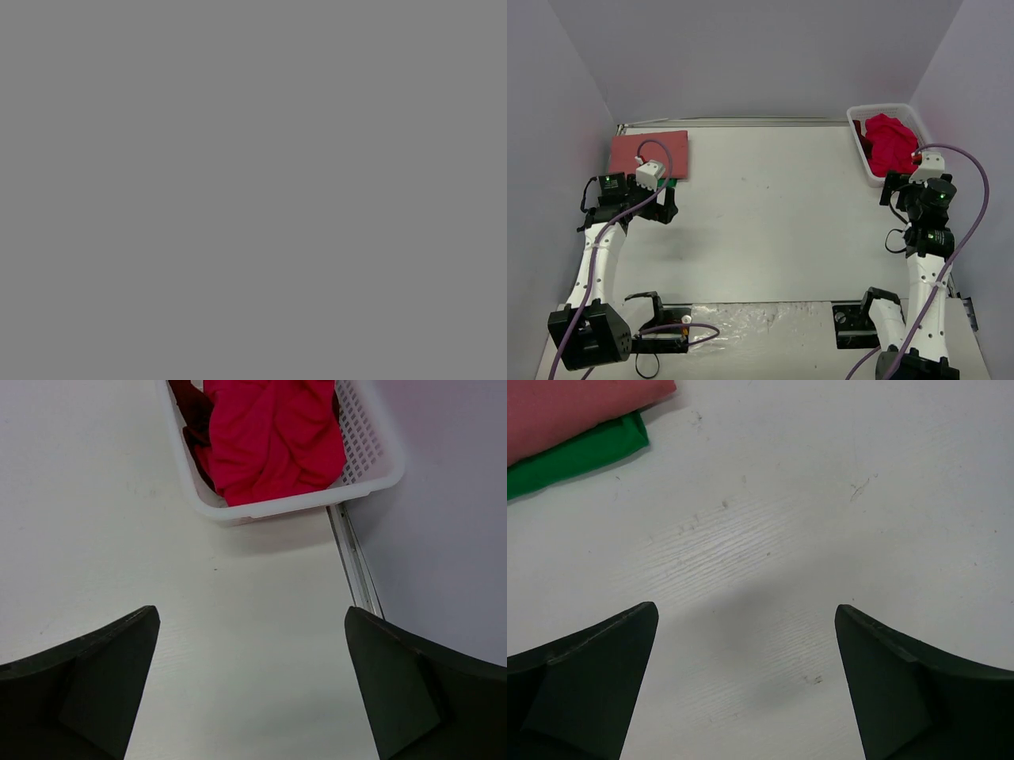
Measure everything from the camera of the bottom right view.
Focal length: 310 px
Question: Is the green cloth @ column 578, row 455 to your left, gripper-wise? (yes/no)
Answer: yes

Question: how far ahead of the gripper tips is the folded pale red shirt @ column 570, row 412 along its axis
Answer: That'd be 16.9 centimetres.

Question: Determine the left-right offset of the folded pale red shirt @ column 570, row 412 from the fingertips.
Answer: For the folded pale red shirt @ column 570, row 412: 14.2 centimetres left.

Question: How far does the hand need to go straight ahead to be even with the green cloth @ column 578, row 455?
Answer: Estimated 16.5 centimetres.

